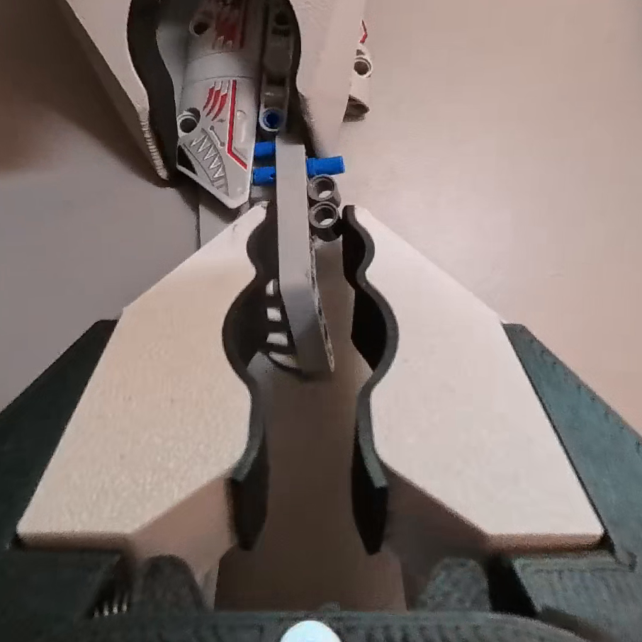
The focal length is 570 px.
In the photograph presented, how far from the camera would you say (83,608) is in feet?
0.197

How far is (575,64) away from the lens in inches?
6.98

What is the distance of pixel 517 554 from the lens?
66 mm

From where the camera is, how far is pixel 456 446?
7.6 cm

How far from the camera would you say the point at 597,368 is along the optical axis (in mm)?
165

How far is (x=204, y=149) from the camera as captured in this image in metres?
0.151
